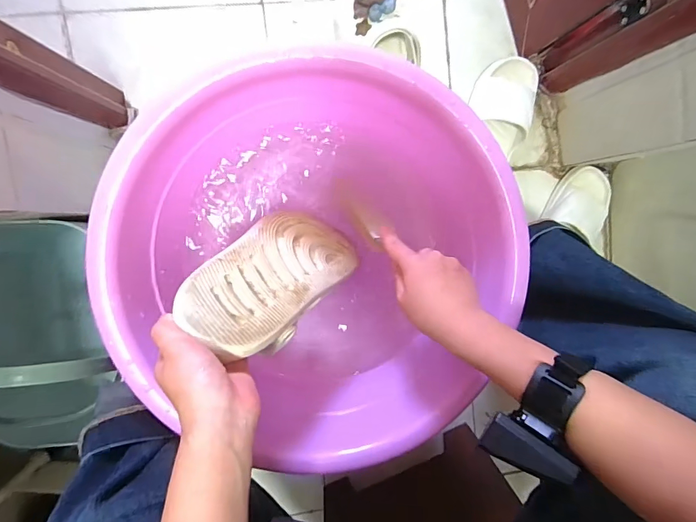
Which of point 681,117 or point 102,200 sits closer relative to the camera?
point 102,200

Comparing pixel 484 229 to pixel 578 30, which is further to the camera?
pixel 578 30

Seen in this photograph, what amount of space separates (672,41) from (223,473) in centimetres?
64.5

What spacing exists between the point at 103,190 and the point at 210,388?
0.21m

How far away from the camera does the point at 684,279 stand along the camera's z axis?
61.2 centimetres

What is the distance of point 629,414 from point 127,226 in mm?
441

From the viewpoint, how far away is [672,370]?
32.0 centimetres

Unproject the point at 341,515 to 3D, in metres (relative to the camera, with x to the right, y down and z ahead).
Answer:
(-0.010, 0.468, 0.760)

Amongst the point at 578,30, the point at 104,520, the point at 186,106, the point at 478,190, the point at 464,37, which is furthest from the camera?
the point at 464,37

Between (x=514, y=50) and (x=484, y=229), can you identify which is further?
(x=514, y=50)

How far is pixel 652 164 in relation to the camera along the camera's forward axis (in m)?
0.65

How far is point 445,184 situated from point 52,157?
17.84 inches

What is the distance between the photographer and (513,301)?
16.65 inches

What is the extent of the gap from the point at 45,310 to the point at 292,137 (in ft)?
1.57

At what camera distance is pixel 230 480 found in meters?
0.28

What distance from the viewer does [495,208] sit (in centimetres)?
41.2

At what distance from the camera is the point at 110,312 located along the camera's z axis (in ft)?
1.29

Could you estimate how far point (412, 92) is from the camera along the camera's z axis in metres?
0.39

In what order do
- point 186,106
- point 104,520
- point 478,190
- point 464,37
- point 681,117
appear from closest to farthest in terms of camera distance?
point 104,520, point 186,106, point 478,190, point 681,117, point 464,37

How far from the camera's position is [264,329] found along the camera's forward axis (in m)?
0.35

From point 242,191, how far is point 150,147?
152mm

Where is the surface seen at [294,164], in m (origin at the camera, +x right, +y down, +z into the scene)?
(-0.066, -0.121, 0.523)

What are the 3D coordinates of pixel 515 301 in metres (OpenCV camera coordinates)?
(0.175, 0.043, 0.422)
